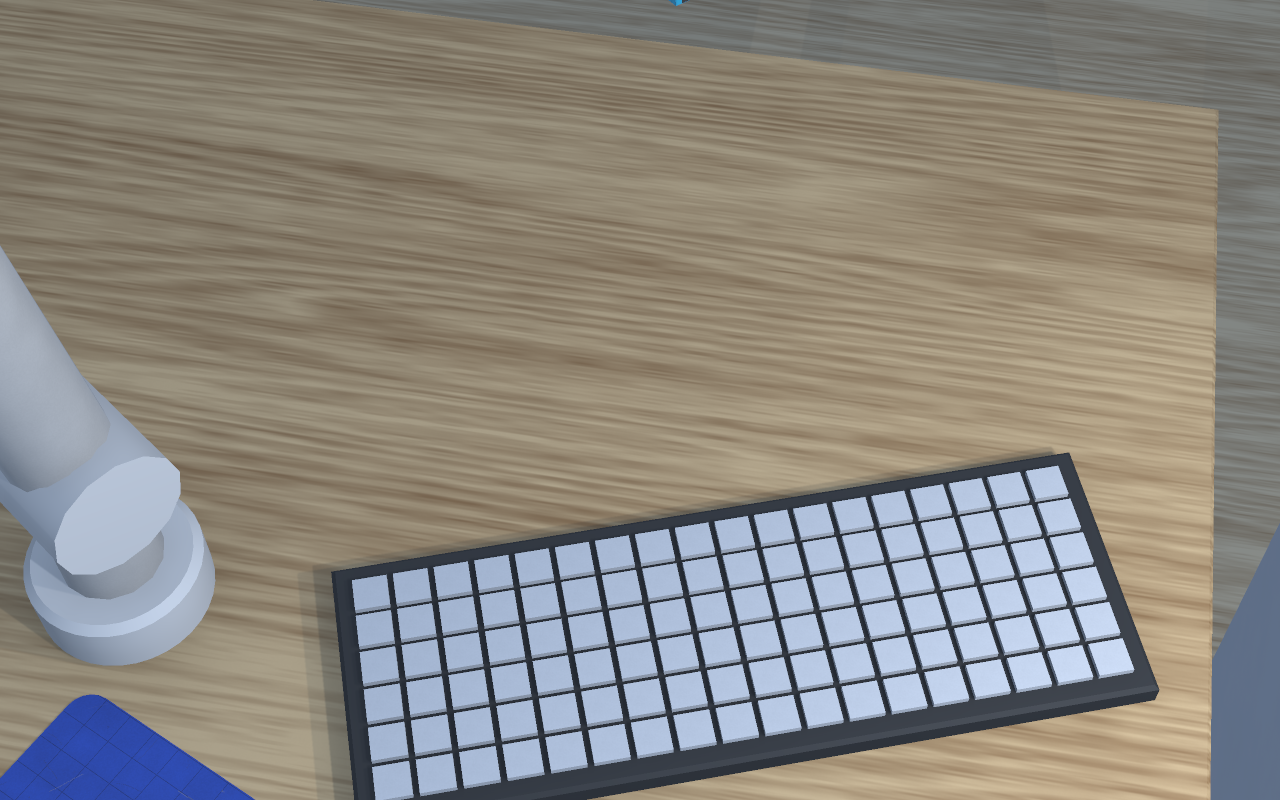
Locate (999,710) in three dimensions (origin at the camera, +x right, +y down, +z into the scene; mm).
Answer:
(159, 137, 840)

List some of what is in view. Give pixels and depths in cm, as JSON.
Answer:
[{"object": "keyboard", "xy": [734, 639], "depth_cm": 85.9}]

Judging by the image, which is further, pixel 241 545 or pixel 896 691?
pixel 241 545

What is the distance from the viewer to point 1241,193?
2.089 meters

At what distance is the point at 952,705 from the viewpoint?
842 mm

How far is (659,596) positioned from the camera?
87.2 cm

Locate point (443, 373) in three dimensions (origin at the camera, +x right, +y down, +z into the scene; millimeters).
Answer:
(-100, -14, 969)

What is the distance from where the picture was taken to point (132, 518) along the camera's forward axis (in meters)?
0.805

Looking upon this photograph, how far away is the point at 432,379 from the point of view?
967 mm

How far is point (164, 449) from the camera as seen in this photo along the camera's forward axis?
944 mm

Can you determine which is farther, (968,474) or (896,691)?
(968,474)

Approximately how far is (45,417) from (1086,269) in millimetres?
541

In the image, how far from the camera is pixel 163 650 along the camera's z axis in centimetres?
87.2

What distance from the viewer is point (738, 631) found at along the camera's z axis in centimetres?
86.5

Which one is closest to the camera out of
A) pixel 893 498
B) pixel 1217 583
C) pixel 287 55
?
pixel 893 498

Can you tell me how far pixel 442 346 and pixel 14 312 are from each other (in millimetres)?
308

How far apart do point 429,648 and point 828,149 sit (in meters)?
0.377

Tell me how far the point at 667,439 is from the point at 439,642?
16.0cm
